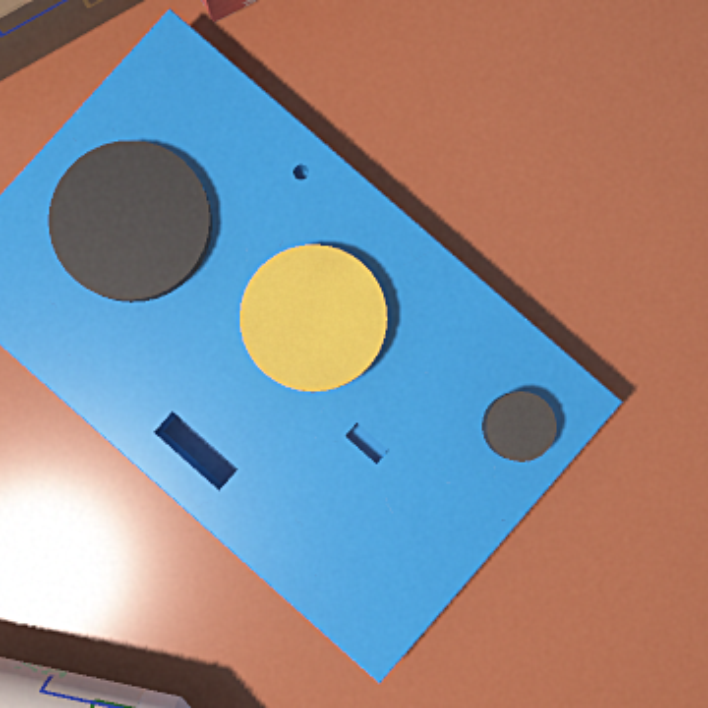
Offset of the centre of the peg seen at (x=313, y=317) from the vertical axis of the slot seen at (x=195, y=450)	2.3 in
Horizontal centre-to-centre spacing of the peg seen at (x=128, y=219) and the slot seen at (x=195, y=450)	3.1 in
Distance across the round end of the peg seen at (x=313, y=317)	1.9 in
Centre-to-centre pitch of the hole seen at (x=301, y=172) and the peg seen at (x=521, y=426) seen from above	4.4 in
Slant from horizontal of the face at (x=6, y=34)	90 deg
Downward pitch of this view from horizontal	87 deg
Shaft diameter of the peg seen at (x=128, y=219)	2.1 in
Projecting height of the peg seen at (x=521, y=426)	0.4 in
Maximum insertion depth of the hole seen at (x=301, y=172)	0.3 in
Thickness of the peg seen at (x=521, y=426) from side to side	0.9 in
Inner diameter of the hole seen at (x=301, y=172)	0.2 in
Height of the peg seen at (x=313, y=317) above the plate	0.4 in
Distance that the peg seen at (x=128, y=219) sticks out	0.3 in
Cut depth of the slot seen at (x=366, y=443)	0.3 in
